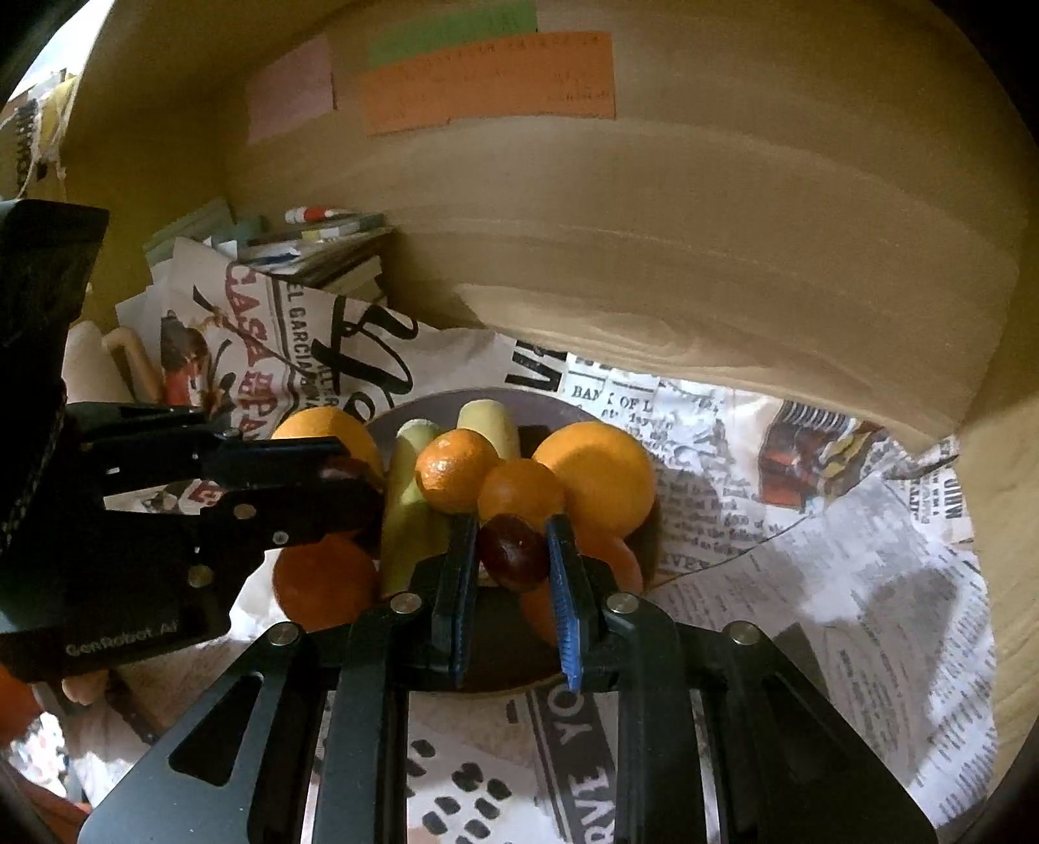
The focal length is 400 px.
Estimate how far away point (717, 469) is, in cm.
24.3
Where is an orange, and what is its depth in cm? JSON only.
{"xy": [604, 470], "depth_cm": 17.2}
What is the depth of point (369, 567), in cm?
15.1
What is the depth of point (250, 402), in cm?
29.7
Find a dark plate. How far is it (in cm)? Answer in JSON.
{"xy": [510, 657], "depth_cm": 14.6}
